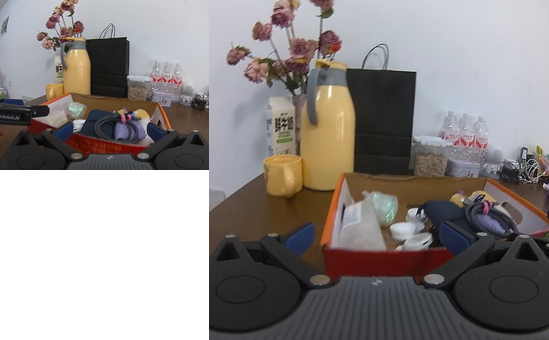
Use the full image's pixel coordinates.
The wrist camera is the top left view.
The depth of the seed jar at (138, 88) is fifty-three centimetres.
The depth of the purple cloth at (125, 129) is twenty-two centimetres.
The depth of the orange-and-red cardboard box at (102, 145) is sixteen centimetres.
The depth of the shimmery green packet at (77, 109) is thirty-three centimetres.
